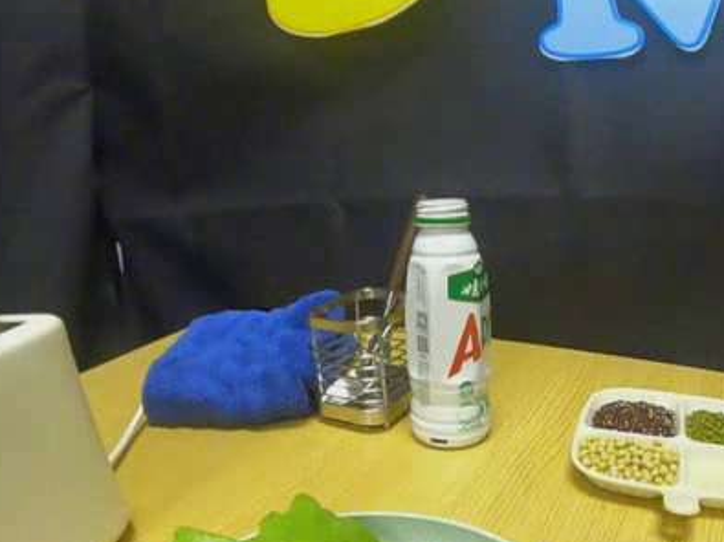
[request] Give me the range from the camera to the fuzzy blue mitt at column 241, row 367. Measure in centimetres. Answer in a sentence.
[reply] Along the camera's viewing axis, the fuzzy blue mitt at column 241, row 367 is 50.4 centimetres out.
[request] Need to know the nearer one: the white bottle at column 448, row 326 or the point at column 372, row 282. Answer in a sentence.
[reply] Of the white bottle at column 448, row 326 and the point at column 372, row 282, the shallower in depth is the white bottle at column 448, row 326.
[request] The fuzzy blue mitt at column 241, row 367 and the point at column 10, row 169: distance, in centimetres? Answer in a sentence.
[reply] The segment joining the fuzzy blue mitt at column 241, row 367 and the point at column 10, row 169 has a length of 75.4 centimetres.
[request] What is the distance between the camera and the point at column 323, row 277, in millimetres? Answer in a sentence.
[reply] The point at column 323, row 277 sits 834 millimetres from the camera.
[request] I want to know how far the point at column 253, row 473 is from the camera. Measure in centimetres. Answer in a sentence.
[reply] In this image, the depth of the point at column 253, row 473 is roughly 42.1 centimetres.
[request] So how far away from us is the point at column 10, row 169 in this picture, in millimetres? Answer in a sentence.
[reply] Looking through the camera, the point at column 10, row 169 is about 940 millimetres away.
